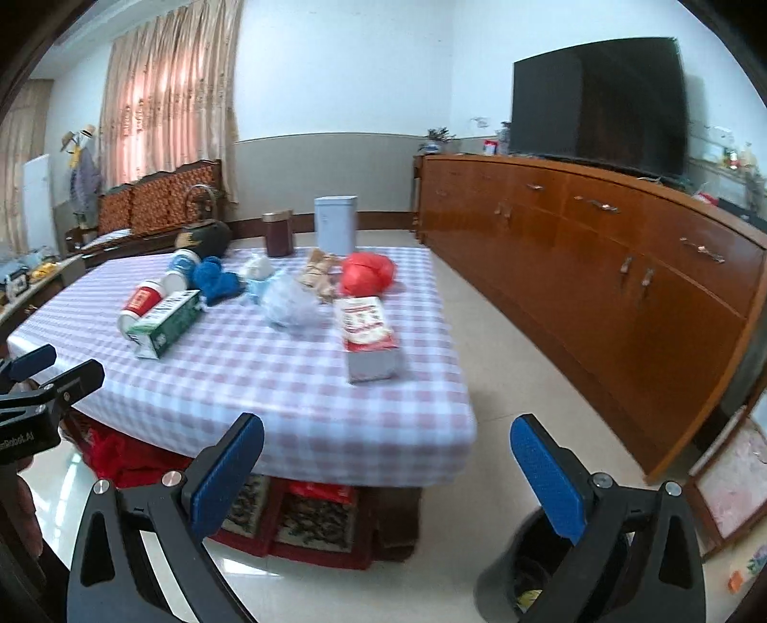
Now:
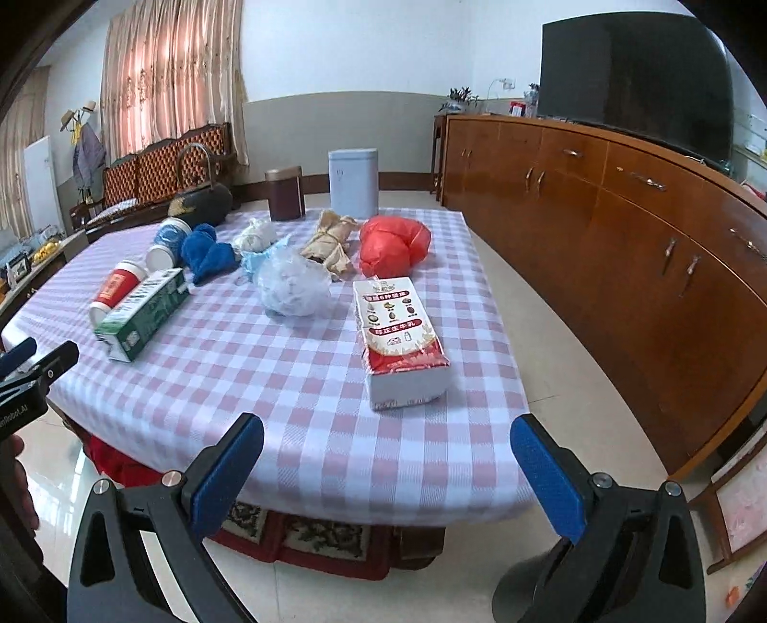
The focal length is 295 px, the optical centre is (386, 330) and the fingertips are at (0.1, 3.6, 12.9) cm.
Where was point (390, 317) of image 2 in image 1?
[361, 322]
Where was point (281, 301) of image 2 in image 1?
[283, 313]
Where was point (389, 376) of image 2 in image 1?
[358, 354]
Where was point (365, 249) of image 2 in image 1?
[344, 279]
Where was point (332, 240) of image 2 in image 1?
[319, 272]
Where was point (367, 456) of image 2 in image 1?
[344, 409]
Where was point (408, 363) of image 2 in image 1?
[372, 348]
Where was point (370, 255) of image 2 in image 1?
[348, 283]
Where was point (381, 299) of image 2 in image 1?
[355, 311]
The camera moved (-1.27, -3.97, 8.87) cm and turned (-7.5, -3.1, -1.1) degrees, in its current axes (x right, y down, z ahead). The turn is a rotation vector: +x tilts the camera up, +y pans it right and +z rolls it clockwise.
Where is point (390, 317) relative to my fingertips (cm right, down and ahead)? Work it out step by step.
Same point in image 1: (361, 322)
Lens distortion: small
Corrected for the turn = (361, 322) rotated by (7.5, 3.1, 1.1) degrees = (377, 283)
Shift in y = 283 - 317 = -34 px
Pixels from centre = 283 - 330 = -47 px
Depth = (focal length * move down - pixels from centre * move ahead) / shift = (295 * (-3.97) - (-47) * 8.87) / (-34) = (-1171.15 - (-416.89)) / (-34) = -754.26 / (-34) = 22.2 cm
Right of the camera = (x - centre x) * depth / focal length = (390 - 386) * 22.2 / 295 = 0.3 cm
Down from the camera = (y - centre y) * depth / focal length = (317 - 330) * 22.2 / 295 = -1.0 cm
From the fingertips = (right, down, depth) - fingertips = (0.3, -1.0, 22.2) - (0.1, 3.6, 12.9) = (0.2, -4.6, 9.3) cm
Would closing now pinch that exact spot? no
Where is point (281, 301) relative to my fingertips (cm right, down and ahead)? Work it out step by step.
Same point in image 1: (283, 313)
Lens distortion: small
Corrected for the turn = (283, 313) rotated by (7.5, 3.1, 1.1) degrees = (300, 273)
Shift in y = 273 - 301 = -28 px
Pixels from centre = 273 - 330 = -57 px
Depth = (focal length * move down - pixels from centre * move ahead) / shift = (295 * (-3.97) - (-57) * 8.87) / (-28) = (-1171.15 - (-505.59)) / (-28) = -665.56 / (-28) = 23.8 cm
Right of the camera ~ -8.8 cm
Down from the camera ~ -2.4 cm
From the fingertips = (right, down, depth) - fingertips = (-8.8, -2.4, 23.8) - (0.1, 3.6, 12.9) = (-8.9, -6.0, 10.9) cm
Would closing now pinch that exact spot? no
